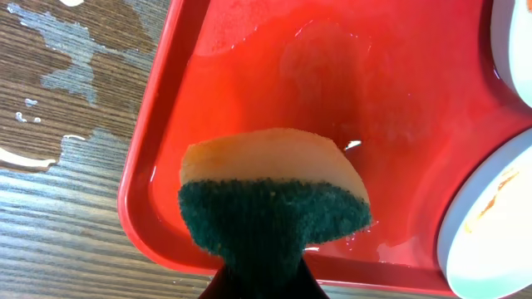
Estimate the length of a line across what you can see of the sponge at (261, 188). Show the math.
Physical span ≈ 3.9 cm
Edge pixels: (225, 138), (304, 247)
Apparent span = sqrt((304 - 225)^2 + (247 - 138)^2) = 135 px
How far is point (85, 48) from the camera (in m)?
0.113
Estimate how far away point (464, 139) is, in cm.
19.2
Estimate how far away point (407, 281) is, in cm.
22.5
